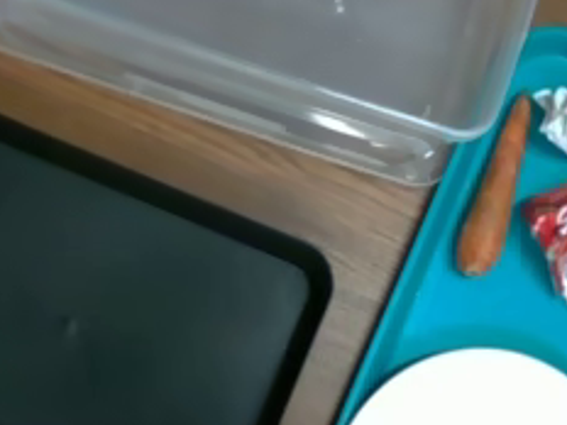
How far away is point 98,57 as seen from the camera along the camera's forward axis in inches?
19.31

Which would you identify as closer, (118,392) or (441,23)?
(118,392)

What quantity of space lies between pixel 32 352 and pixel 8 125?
0.137 meters

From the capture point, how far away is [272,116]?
19.71 inches

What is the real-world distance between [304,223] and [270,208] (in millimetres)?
23

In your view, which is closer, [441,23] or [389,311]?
[389,311]

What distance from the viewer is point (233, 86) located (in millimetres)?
454

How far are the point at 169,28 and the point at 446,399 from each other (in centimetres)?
28.7

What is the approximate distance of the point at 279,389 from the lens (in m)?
0.475

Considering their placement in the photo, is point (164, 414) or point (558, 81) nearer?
point (164, 414)

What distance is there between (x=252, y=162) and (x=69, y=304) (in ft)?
0.451

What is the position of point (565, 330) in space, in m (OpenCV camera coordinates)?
(0.180, 0.076, 0.491)

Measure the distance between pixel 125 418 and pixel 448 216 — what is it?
22.8cm

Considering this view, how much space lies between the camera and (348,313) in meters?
0.489

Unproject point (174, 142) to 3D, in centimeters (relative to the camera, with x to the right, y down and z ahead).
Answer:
(-6.6, -4.3, 50.3)

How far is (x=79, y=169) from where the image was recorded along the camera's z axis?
494 mm

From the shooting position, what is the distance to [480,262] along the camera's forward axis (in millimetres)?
474

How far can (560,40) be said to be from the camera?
1.677 ft

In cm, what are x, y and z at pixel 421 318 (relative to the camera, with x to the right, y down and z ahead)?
(8.6, 6.6, 48.8)

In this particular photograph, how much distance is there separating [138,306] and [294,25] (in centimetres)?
20.2

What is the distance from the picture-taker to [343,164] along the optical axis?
50.4 cm
